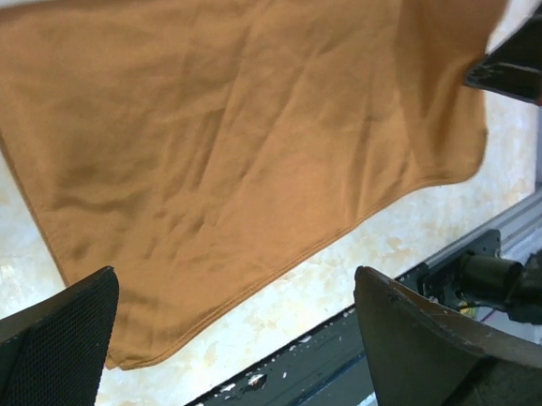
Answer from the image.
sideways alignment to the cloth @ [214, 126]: 1.7 centimetres left
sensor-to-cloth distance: 30.5 centimetres
